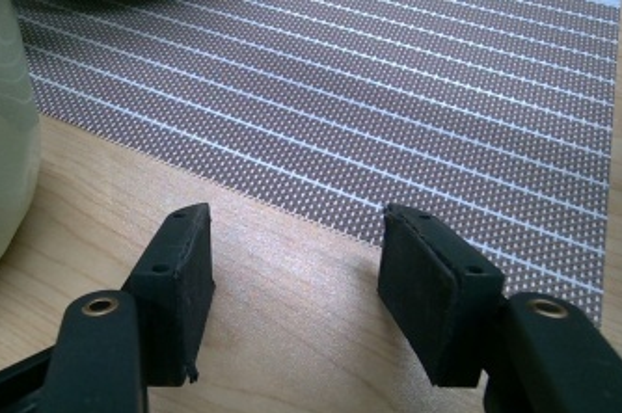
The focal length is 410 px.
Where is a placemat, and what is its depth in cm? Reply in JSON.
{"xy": [345, 106], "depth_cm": 14.1}
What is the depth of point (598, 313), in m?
0.105
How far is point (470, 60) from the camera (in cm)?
15.3
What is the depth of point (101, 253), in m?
0.114
